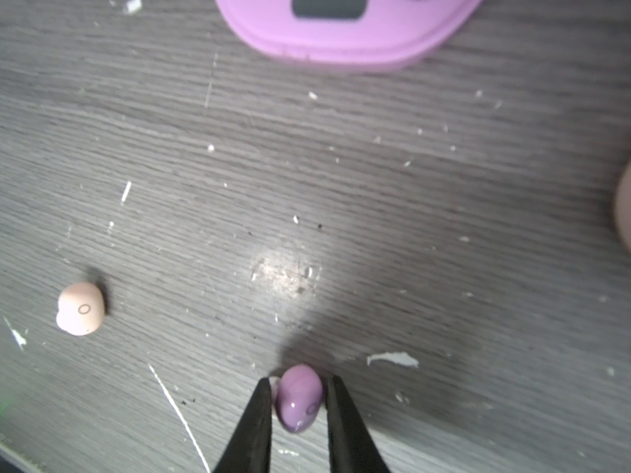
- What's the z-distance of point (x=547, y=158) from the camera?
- 2.6 inches
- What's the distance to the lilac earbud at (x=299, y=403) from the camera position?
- 3.4 inches
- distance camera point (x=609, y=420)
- 3.0 inches
